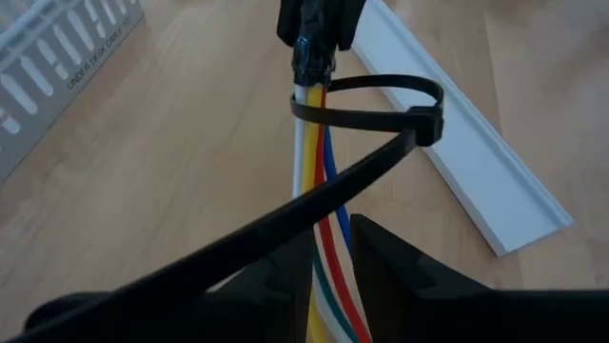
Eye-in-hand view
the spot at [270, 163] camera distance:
18.4 cm
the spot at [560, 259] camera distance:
17.2 cm
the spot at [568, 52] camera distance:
28.0 cm
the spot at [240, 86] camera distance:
21.5 cm
